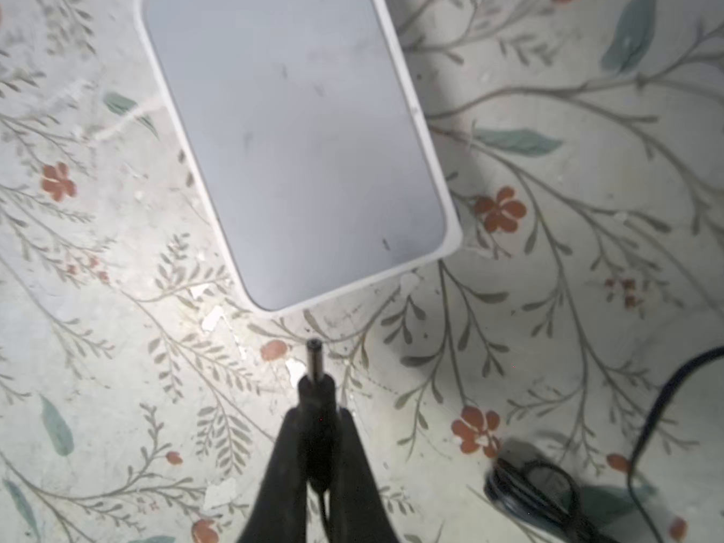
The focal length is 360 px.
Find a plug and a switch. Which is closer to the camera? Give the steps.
Plug: at (314, 361), depth ≈ 7.4 cm
Switch: at (292, 113), depth ≈ 10.6 cm
Compare the depths: 7.4 < 10.6
Closer: plug
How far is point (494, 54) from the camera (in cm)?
11.9
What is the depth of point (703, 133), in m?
0.116
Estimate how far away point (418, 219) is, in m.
0.105
